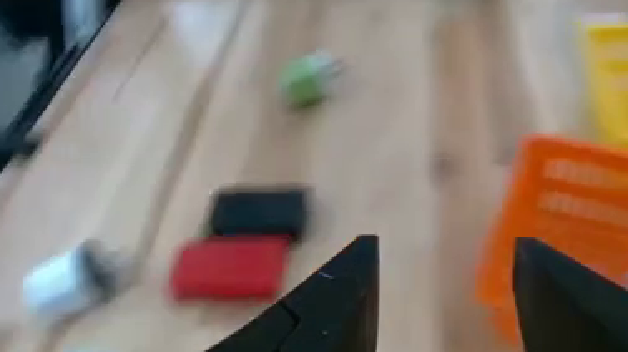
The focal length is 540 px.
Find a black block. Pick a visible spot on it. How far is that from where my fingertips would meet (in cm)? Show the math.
Where the fingertips would meet: pixel (448, 260), depth ≈ 10.9 cm
Black block: pixel (253, 211), depth ≈ 33.7 cm
Forward = object depth - fingertip depth = 33.7 - 10.9 = 22.8 cm
Right of the fingertips ≈ -9.9 cm
Down from the fingertips ≈ 0.8 cm
Distance = √(forward² + right² + down²) = √(22.8² + (-9.9)² + 0.8²) = 24.9 cm
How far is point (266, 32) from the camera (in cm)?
50.6
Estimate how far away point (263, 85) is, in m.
0.450
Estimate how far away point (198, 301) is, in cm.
31.3
